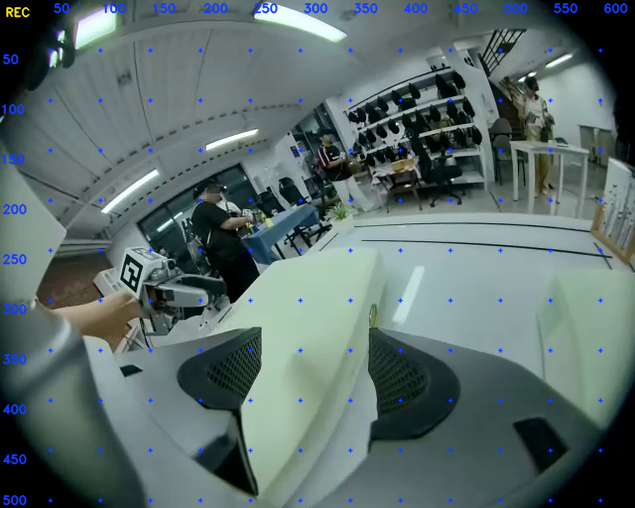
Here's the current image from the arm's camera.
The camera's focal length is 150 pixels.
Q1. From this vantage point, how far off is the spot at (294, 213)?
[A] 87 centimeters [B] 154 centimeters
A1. [B] 154 centimeters

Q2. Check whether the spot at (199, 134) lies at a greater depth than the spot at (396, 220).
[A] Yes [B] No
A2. [A] Yes

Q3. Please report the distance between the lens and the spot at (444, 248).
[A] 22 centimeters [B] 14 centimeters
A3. [A] 22 centimeters

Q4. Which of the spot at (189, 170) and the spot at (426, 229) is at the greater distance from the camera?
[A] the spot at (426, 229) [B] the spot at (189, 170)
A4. [B] the spot at (189, 170)

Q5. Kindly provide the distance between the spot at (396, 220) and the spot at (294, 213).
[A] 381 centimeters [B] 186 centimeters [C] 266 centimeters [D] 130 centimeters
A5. [D] 130 centimeters

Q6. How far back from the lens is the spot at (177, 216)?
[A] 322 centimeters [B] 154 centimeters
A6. [A] 322 centimeters

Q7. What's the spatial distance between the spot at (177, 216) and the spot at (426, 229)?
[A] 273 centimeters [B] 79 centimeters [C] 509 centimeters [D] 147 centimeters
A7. [C] 509 centimeters

